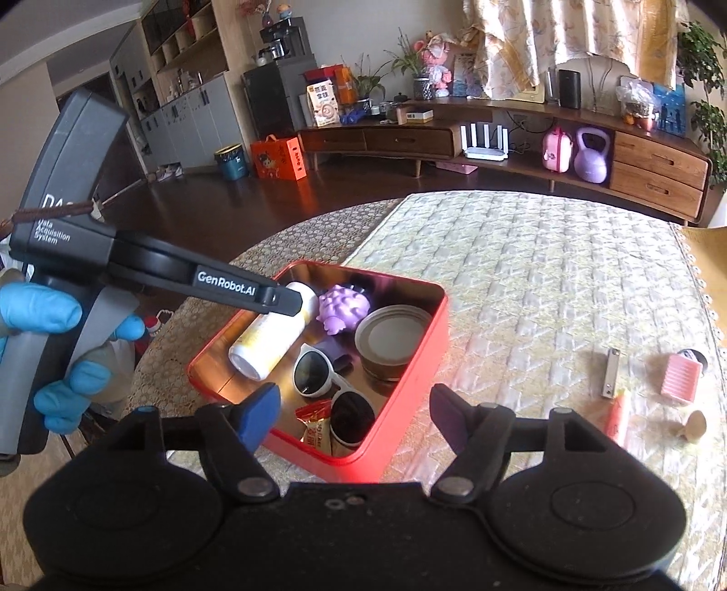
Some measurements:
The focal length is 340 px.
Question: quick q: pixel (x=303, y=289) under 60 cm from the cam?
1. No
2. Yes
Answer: 2. Yes

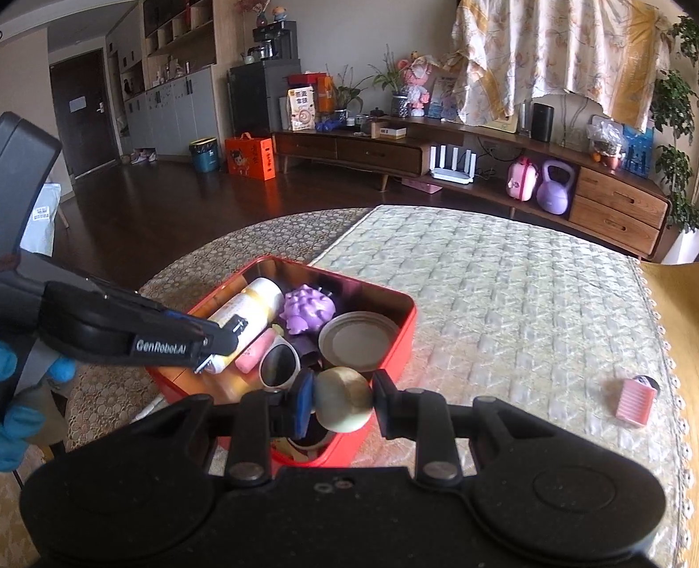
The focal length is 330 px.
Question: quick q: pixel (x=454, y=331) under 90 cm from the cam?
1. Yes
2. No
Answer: 1. Yes

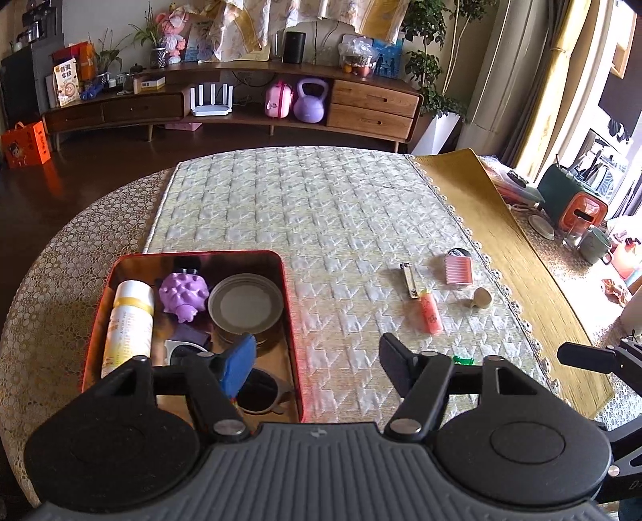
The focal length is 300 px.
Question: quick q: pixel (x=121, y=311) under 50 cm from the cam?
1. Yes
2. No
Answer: 1. Yes

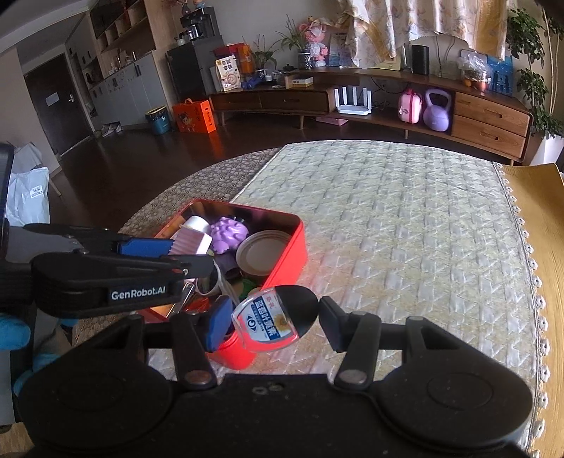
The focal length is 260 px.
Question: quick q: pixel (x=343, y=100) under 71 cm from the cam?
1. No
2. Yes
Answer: 1. No

